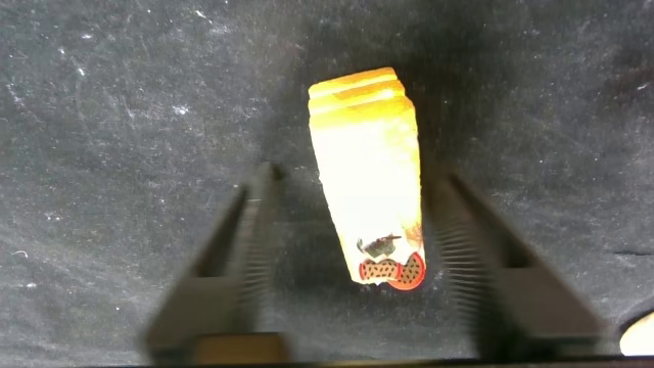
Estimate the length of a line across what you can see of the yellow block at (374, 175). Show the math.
Actual size ≈ 2.4 cm
Endpoints: (323, 186), (419, 167)
Size in pixels = √((419 − 323)² + (186 − 167)²) = 98 px
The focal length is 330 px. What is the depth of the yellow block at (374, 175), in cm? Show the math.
Distance = focal length × actual size ÷ size in pixels = 330 × 2.4 ÷ 98 = 8.1 cm
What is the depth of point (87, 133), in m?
0.114
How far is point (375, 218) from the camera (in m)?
0.088
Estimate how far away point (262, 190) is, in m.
0.100
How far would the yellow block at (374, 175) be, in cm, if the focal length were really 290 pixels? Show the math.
Distance = focal length × actual size ÷ size in pixels = 290 × 2.4 ÷ 98 = 7.1 cm
